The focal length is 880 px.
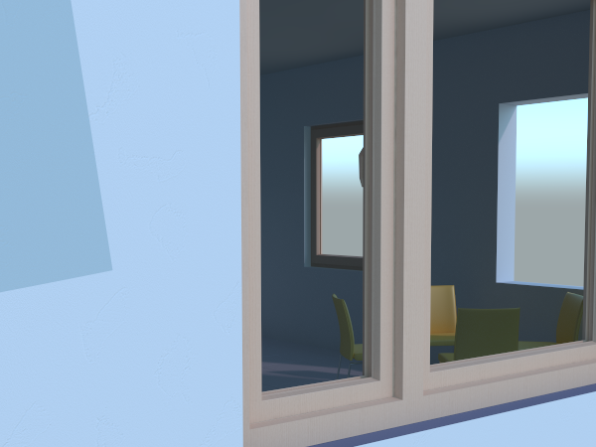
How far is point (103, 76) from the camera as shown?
153cm

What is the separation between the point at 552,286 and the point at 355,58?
268cm

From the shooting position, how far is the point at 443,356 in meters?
5.06

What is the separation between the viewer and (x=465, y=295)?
6.46 metres

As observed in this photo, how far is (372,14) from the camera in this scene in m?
2.06

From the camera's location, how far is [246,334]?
180cm

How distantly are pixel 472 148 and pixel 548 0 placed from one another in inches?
52.1

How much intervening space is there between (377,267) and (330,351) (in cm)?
566

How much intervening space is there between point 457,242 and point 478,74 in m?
1.22

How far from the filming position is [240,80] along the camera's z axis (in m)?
1.78

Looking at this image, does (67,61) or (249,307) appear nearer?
(67,61)

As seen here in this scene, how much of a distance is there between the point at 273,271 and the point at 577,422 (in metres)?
6.07

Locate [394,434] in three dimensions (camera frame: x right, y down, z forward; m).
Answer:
(0.22, 0.48, 1.99)

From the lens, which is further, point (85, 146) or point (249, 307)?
point (249, 307)

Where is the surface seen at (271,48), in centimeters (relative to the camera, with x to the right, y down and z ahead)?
(-20, -138, 708)

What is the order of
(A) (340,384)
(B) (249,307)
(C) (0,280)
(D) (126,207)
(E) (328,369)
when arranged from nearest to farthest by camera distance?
(C) (0,280)
(D) (126,207)
(B) (249,307)
(A) (340,384)
(E) (328,369)

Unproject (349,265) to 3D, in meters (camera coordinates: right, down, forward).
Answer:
(0.44, 0.37, 7.58)

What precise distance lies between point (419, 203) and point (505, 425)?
0.62 metres

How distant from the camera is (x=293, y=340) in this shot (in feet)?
26.7

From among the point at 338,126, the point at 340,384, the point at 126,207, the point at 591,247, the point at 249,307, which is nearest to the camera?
the point at 126,207

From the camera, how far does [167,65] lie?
5.27 feet

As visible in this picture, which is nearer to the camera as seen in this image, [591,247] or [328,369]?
[591,247]

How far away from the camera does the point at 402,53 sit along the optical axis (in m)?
2.06
